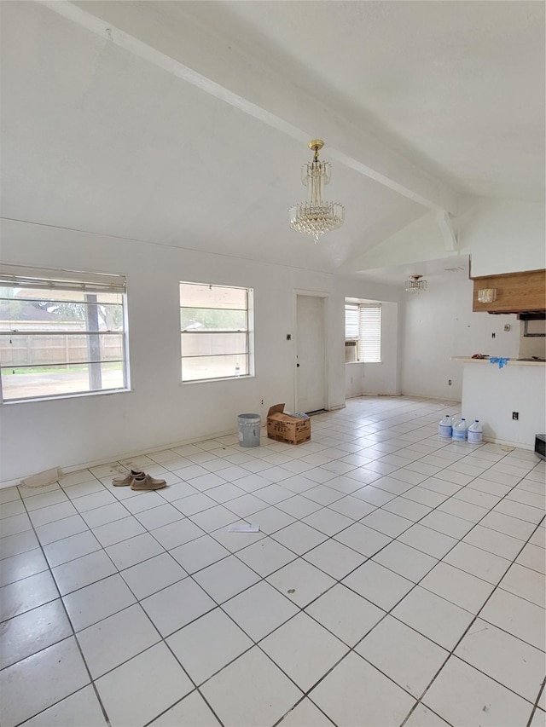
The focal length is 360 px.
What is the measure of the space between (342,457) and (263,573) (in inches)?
89.0

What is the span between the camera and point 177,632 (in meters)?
1.79

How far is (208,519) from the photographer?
2.87 m

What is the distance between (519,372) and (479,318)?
2681mm

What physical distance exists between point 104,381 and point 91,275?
3.84 feet

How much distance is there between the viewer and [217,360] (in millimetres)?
5113

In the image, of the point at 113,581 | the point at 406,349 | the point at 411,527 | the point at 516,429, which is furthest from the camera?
the point at 406,349

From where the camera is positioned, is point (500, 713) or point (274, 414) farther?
point (274, 414)

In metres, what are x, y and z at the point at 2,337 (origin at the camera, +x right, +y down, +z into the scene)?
(-2.55, -0.25, 3.41)

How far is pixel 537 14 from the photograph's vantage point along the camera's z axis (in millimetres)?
1521

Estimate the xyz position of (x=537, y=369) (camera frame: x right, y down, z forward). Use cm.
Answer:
(326, 7, 444)

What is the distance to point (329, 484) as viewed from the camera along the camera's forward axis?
351 centimetres

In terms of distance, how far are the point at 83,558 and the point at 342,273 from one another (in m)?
5.55

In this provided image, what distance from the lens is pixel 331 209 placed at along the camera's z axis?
2.68 m

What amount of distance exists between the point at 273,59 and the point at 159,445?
3937mm

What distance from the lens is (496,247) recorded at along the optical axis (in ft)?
14.7

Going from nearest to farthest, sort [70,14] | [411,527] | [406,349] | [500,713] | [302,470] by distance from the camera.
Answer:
[500,713] < [70,14] < [411,527] < [302,470] < [406,349]

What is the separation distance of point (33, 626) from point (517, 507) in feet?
11.4

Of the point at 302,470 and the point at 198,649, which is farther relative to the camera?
the point at 302,470

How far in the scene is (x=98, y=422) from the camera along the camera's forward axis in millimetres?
3979

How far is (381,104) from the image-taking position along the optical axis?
8.24ft

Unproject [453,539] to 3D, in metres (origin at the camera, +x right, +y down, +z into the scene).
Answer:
(1.28, 1.25, 2.56)

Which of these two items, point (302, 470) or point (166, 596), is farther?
point (302, 470)
